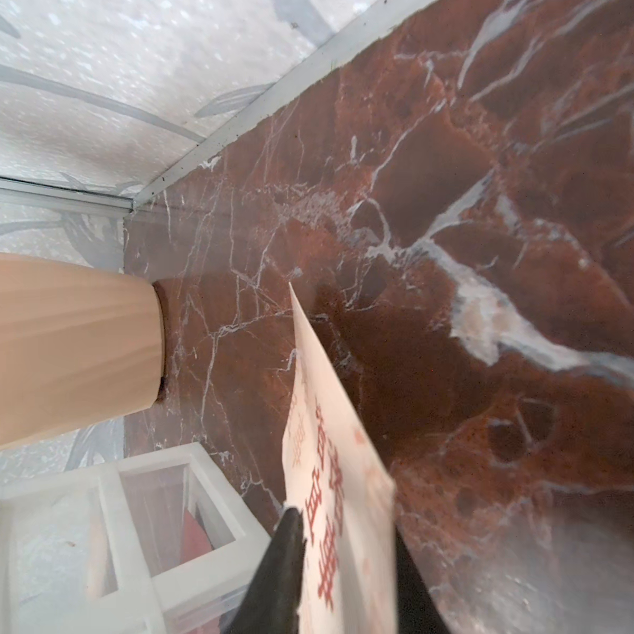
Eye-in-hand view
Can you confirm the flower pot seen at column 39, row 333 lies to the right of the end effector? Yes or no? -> No.
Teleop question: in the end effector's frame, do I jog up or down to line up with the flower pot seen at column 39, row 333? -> Down.
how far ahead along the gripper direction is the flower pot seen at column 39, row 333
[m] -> 0.223 m.
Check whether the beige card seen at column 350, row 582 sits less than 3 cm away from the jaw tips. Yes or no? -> Yes.
